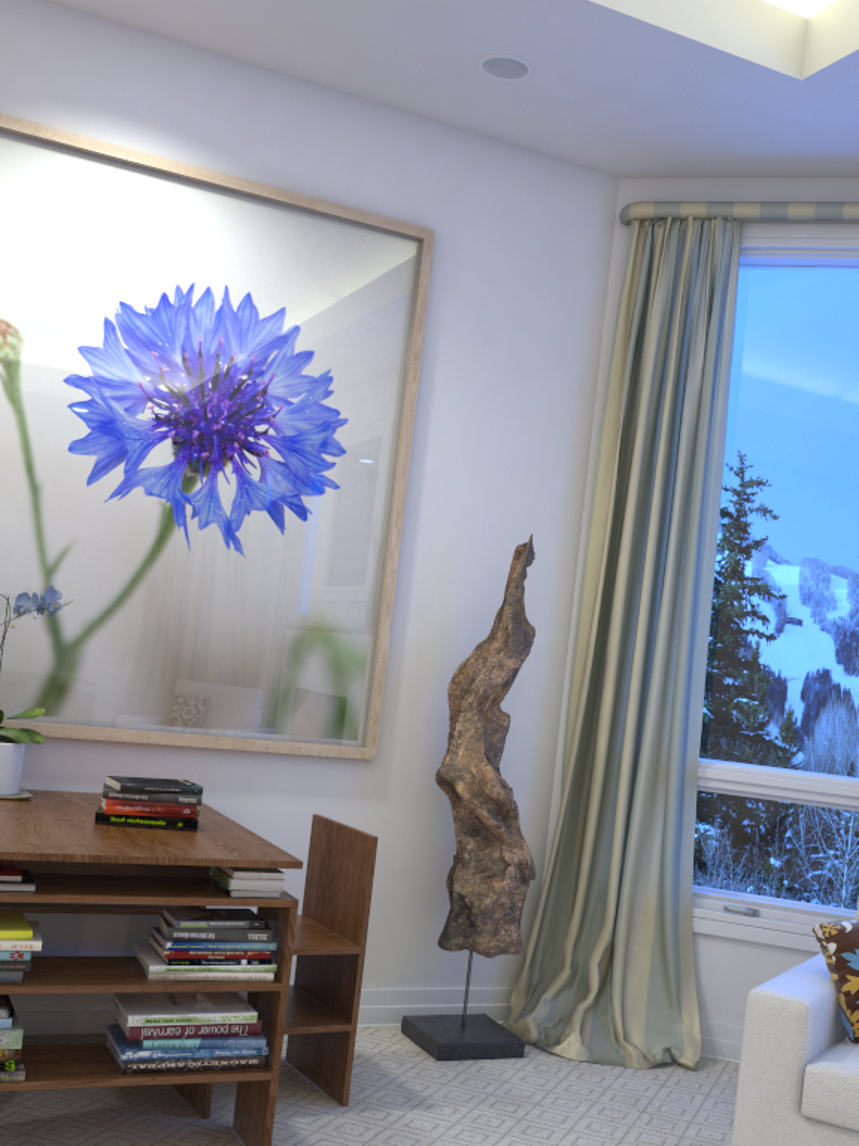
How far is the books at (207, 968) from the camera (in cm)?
262.9
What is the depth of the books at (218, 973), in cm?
262.6
